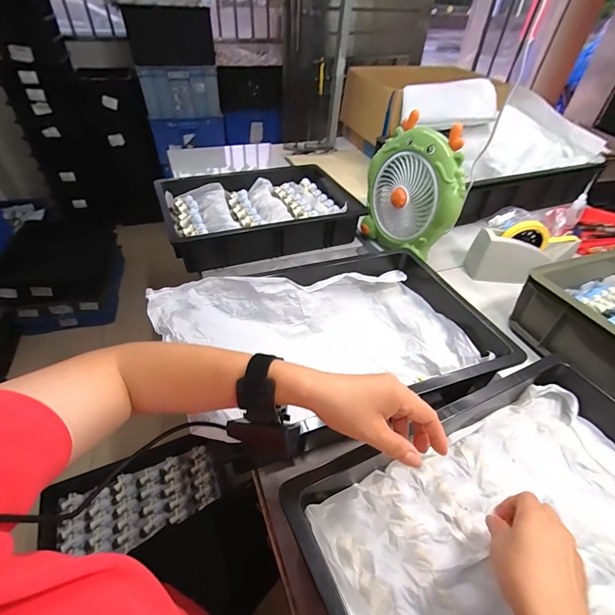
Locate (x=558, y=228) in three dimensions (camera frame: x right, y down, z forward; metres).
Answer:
(0.589, -0.183, 0.823)

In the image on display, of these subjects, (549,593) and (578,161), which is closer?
(549,593)

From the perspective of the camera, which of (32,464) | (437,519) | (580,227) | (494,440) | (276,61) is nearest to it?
(32,464)

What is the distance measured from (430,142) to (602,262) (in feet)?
1.198

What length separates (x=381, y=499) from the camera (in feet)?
1.194

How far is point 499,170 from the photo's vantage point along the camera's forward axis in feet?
3.212

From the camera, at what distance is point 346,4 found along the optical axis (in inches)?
38.35

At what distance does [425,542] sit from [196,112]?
9.365 ft

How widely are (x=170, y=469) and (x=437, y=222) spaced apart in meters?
0.905

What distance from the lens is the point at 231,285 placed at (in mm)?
543

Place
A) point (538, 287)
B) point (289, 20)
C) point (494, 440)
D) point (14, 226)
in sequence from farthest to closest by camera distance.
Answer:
point (14, 226) → point (289, 20) → point (538, 287) → point (494, 440)

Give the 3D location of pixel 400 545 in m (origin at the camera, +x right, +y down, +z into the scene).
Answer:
(0.095, 0.245, 0.340)

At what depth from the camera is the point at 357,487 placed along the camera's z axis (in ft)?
1.200

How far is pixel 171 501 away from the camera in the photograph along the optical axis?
0.851m

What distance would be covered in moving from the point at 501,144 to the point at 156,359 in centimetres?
109.7

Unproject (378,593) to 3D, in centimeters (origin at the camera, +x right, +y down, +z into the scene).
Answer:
(6.5, 26.7, 30.5)

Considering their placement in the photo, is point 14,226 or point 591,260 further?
point 14,226

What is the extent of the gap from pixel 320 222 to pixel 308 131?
6.204 ft

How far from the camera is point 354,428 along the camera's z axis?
0.916 feet

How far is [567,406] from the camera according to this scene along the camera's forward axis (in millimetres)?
460

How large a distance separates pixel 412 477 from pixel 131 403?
1.040ft

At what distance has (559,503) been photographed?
378mm

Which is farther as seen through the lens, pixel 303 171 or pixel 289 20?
pixel 289 20
